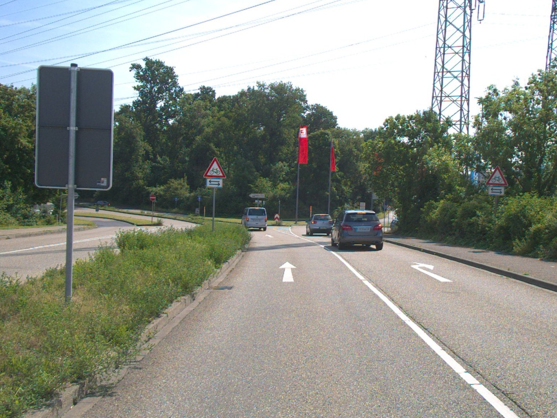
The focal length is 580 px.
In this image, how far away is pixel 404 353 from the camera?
21.7ft

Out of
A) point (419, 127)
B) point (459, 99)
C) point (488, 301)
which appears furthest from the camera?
point (459, 99)

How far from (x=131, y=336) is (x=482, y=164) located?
26455 millimetres

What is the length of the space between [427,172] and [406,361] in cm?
3226

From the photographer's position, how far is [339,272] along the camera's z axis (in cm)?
1545

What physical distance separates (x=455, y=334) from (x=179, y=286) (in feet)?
14.3

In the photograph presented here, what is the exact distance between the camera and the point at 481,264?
16.1 m

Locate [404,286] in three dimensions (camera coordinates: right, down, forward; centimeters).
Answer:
(270, 158, 1235)

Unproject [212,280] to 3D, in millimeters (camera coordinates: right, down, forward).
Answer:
(-1315, 1351, 11670)

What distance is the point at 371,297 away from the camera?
10.9 metres

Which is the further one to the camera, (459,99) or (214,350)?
(459,99)

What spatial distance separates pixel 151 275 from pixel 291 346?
12.9 ft

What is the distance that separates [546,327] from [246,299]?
523 cm

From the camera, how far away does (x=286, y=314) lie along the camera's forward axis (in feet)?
30.0

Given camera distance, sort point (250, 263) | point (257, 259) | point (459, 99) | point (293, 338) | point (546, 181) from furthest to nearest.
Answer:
point (459, 99)
point (546, 181)
point (257, 259)
point (250, 263)
point (293, 338)

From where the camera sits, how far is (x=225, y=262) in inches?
573

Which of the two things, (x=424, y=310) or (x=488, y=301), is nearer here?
(x=424, y=310)

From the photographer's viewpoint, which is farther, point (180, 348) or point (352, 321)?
point (352, 321)

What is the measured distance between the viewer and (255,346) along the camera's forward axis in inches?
277

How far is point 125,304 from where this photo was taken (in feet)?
26.0

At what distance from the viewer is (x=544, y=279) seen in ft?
45.1

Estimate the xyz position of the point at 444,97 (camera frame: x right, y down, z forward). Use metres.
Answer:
(12.69, -8.13, 43.90)

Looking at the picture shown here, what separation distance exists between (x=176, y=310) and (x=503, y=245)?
15.6m
